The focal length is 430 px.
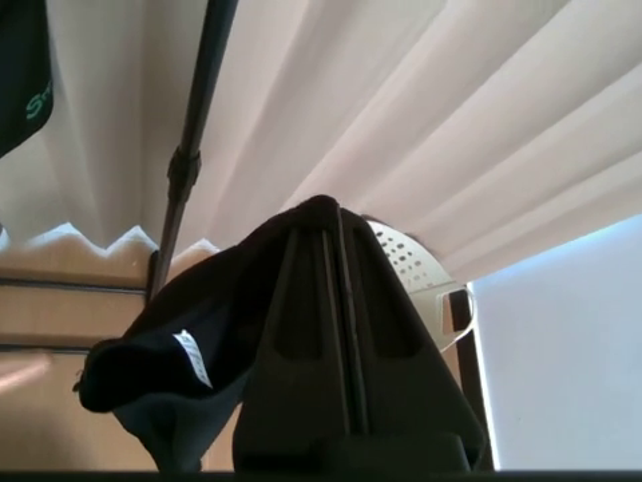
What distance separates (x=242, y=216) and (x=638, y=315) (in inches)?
36.89

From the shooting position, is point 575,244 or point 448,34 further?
point 575,244

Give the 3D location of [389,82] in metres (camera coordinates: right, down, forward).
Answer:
(0.096, -0.222, 0.613)

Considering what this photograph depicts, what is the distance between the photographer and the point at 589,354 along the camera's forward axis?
1095 millimetres

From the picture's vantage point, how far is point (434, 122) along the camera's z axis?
726 mm

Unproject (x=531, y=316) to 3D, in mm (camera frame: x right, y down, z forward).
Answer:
(597, 215, 1261)

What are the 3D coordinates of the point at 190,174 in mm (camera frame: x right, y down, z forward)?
(-141, -72, 462)

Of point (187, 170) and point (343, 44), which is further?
point (343, 44)

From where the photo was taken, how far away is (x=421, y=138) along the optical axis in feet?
2.50

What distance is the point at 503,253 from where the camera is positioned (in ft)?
4.18

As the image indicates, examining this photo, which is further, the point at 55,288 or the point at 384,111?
the point at 55,288

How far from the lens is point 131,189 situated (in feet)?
3.23

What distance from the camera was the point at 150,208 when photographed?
1050 mm

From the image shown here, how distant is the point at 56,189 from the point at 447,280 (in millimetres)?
992

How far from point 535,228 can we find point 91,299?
46.02 inches

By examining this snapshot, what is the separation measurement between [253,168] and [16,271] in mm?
700

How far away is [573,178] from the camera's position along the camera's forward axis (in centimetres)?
90.4

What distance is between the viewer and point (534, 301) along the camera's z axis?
1.26 meters

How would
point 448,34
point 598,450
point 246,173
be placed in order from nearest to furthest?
point 448,34 → point 246,173 → point 598,450

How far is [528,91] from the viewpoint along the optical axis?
0.68 meters

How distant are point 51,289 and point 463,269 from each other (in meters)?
1.19

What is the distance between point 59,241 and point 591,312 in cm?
139.1

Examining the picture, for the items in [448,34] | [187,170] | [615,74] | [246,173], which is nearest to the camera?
[187,170]
